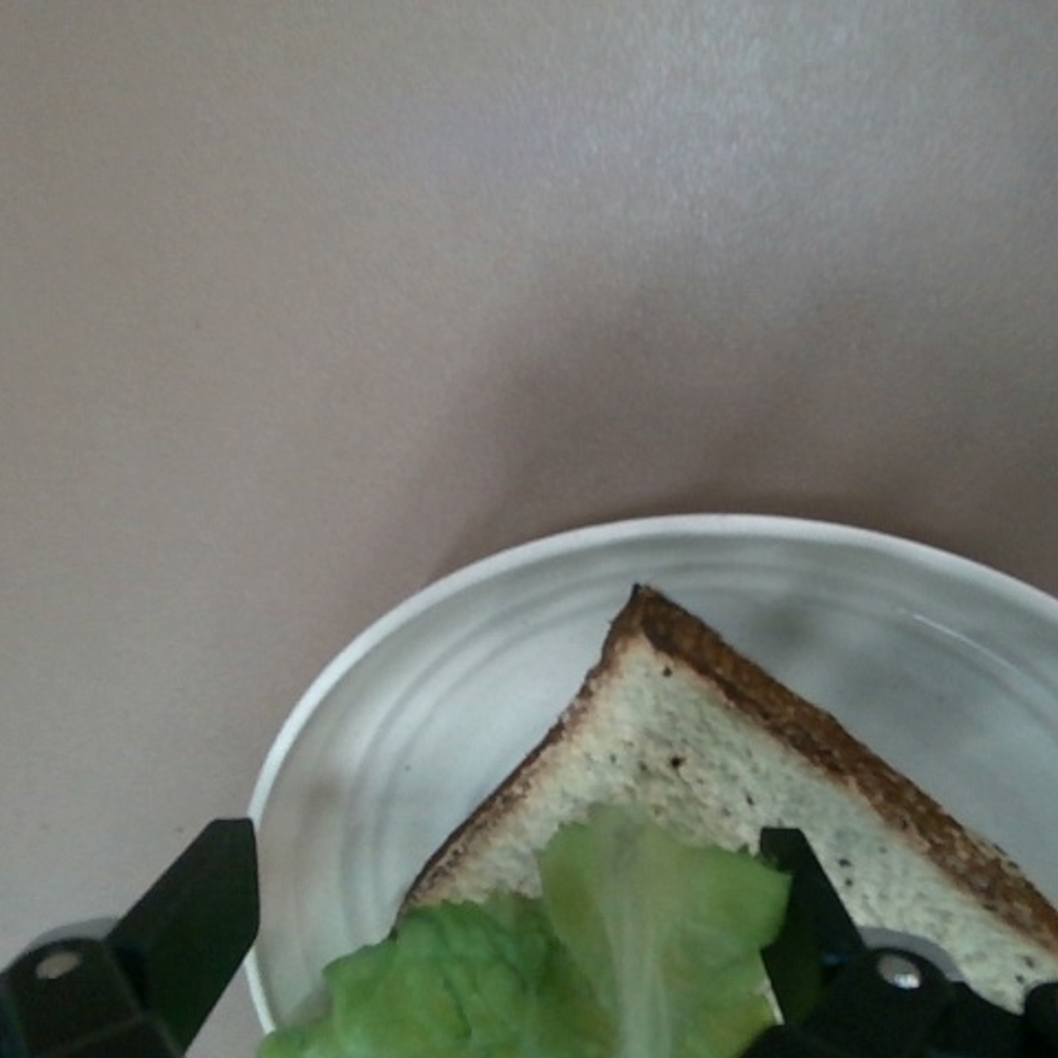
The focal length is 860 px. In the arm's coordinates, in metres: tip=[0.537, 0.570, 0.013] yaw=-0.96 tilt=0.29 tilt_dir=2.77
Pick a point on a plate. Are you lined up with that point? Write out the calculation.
Plate: pixel (1023, 715)
Spot straight below the gripper: (516, 843)
Gap right in the picture ~ 0.092 m
Gap up in the picture ~ 0.026 m
Picture right, in the arm's axes = (cos(yaw), sin(yaw)) = (cos(-0.96), sin(-0.96)) = (0.574, -0.819)
Picture up, in the arm's axes = (-sin(yaw), cos(yaw)) = (0.819, 0.574)
Move = gap right * picture right + gap up * picture up = 0.092 * (0.574, -0.819) + 0.026 * (0.819, 0.574) = (0.074, -0.060) m
Goal = tip + move = (0.537, 0.570) + (0.074, -0.060) = (0.611, 0.510) m
Distance to move = sqrt(0.074**2 + (-0.060)**2) = 0.095 m
Lined up (within 0.02 m)? 0.095 >= 0.02, so no
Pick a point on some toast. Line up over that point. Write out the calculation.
Toast: pixel (677, 726)
Spot straight below the gripper: (516, 843)
Gap right in the picture ~ 0.031 m
Gap up in the picture ~ 0.028 m
Picture right, in the arm's axes = (cos(yaw), sin(yaw)) = (cos(-0.96), sin(-0.96)) = (0.574, -0.819)
Picture up, in the arm's axes = (-sin(yaw), cos(yaw)) = (0.819, 0.574)
Move = gap right * picture right + gap up * picture up = 0.031 * (0.574, -0.819) + 0.028 * (0.819, 0.574) = (0.041, -0.009) m
Goal = tip + move = (0.537, 0.570) + (0.041, -0.009) = (0.578, 0.561) m
Distance to move = sqrt(0.041**2 + (-0.009)**2) = 0.042 m
Lined up already (within 0.02 m)? 0.042 >= 0.02, so no
